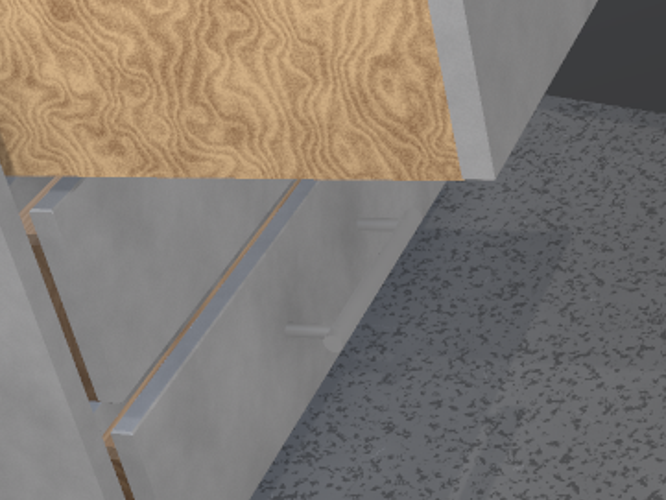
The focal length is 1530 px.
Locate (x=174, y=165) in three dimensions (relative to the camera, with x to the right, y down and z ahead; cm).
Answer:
(-6.0, -3.2, 57.8)

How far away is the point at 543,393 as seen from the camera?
81.8 cm

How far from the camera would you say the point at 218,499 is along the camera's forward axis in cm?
74.3

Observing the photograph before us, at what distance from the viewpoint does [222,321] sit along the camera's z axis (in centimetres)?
74.1

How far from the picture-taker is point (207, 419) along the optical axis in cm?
73.1

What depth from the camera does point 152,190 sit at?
0.680 meters

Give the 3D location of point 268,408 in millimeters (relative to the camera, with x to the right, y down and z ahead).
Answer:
(-33, 82, 788)

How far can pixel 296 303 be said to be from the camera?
81.3 cm

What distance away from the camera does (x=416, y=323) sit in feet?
2.954

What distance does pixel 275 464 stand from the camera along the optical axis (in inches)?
32.14

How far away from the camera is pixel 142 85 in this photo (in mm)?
562
